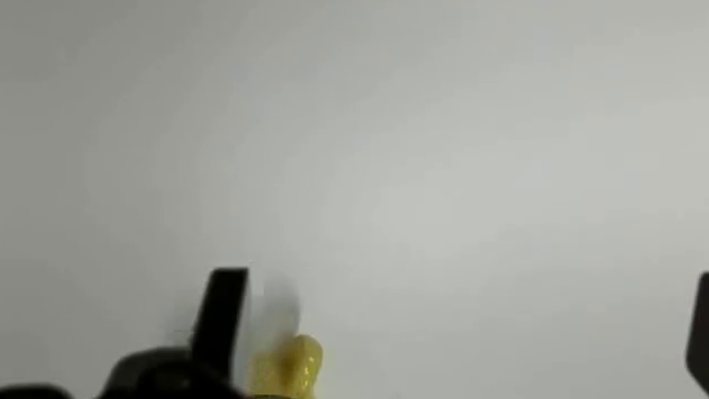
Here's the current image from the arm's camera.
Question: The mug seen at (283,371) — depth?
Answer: 59.7 cm

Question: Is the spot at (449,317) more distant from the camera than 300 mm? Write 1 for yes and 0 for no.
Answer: 1

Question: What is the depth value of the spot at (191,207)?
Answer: 57.4 cm

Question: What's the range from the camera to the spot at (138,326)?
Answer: 59.0 cm

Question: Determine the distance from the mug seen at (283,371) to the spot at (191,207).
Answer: 13.7 cm

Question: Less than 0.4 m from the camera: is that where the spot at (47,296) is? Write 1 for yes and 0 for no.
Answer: 0

